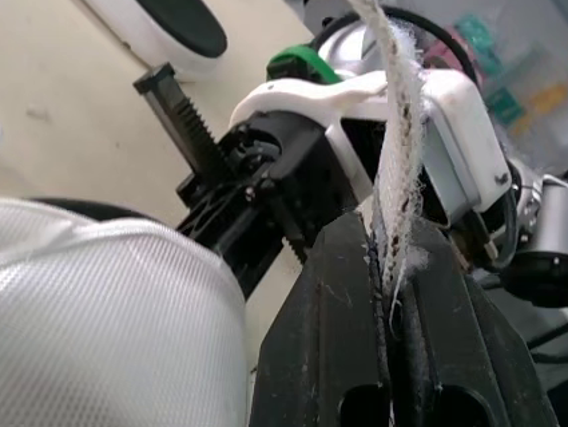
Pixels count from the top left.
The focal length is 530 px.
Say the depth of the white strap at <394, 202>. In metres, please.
0.074
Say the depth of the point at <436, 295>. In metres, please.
0.067
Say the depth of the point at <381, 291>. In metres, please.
0.071
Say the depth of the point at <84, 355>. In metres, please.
0.107
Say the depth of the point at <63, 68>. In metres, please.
0.254
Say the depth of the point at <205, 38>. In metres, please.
0.326
